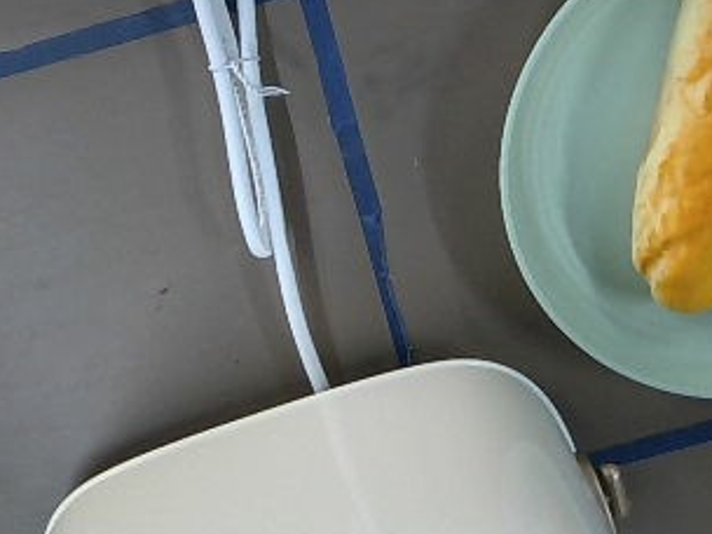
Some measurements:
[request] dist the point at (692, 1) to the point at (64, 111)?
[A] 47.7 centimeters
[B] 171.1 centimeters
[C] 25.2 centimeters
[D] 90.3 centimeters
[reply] [C]
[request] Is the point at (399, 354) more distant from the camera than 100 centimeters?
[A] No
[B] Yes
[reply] [A]
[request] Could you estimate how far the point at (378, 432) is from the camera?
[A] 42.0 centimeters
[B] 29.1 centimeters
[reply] [A]
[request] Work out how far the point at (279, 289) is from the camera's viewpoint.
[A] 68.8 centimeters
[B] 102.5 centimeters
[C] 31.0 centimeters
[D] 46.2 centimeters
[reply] [D]
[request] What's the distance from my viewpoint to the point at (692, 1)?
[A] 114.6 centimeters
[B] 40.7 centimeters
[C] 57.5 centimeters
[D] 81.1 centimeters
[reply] [B]
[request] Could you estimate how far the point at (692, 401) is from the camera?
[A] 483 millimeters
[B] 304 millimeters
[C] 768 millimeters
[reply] [A]
